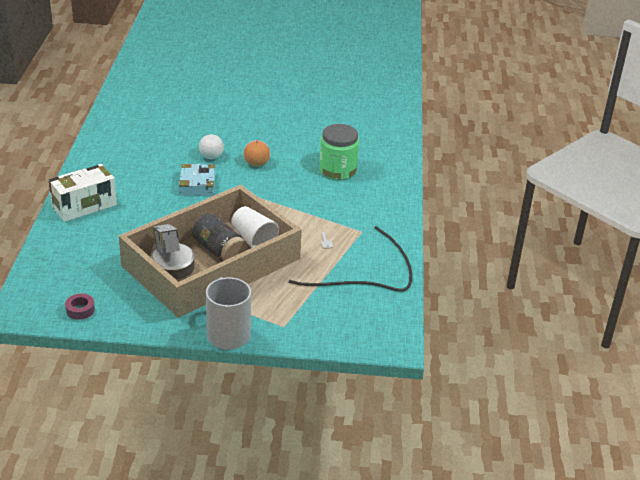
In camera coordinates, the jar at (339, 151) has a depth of 235 cm.
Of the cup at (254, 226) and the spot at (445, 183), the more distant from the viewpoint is the spot at (445, 183).
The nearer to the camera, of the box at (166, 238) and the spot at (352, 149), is the box at (166, 238).
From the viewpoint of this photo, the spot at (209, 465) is 287 cm away.
